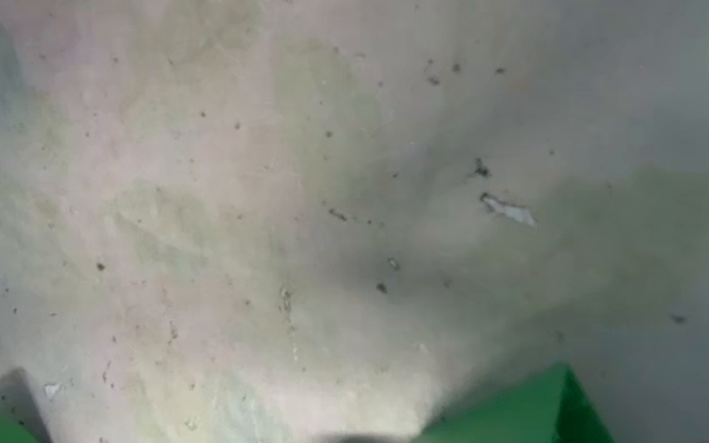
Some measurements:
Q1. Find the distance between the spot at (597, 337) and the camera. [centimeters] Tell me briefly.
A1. Along the camera's viewing axis, the spot at (597, 337) is 11.0 cm out.

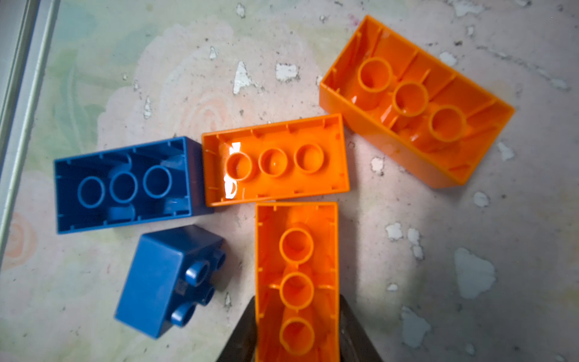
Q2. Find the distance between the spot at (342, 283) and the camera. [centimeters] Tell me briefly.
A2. Along the camera's viewing axis, the spot at (342, 283) is 9.8 cm out.

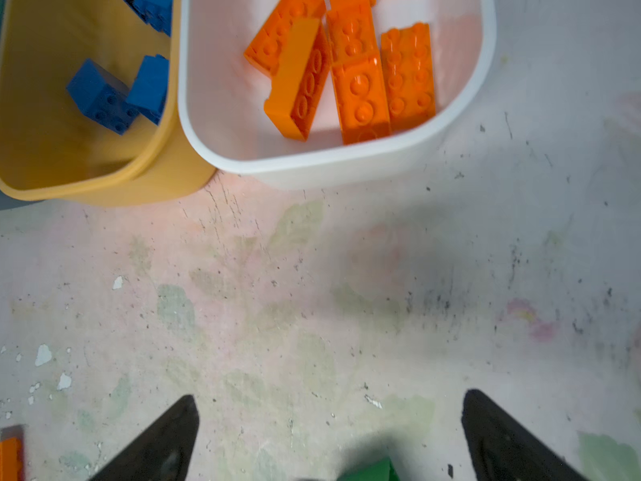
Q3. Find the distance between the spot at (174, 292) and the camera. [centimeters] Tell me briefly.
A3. Along the camera's viewing axis, the spot at (174, 292) is 22.2 cm out.

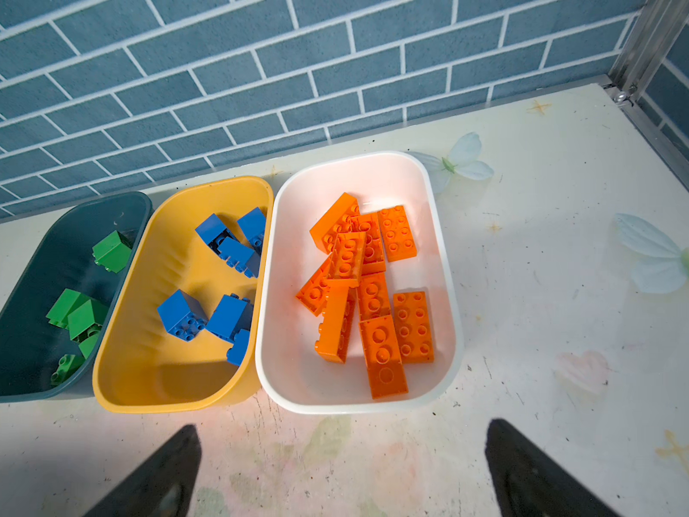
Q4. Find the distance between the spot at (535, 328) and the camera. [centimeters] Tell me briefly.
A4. Along the camera's viewing axis, the spot at (535, 328) is 26.8 cm out.

